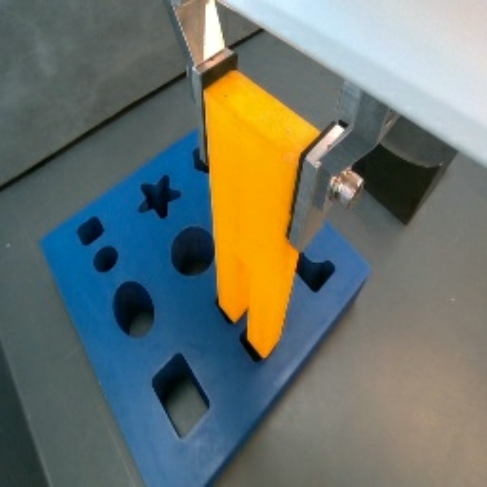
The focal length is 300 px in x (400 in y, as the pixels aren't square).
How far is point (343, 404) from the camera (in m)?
0.271
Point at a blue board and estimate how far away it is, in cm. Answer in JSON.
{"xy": [141, 253], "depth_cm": 28.2}
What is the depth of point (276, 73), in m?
0.498
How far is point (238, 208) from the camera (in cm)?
14.8
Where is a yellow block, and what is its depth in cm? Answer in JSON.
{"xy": [255, 145], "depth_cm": 11.8}
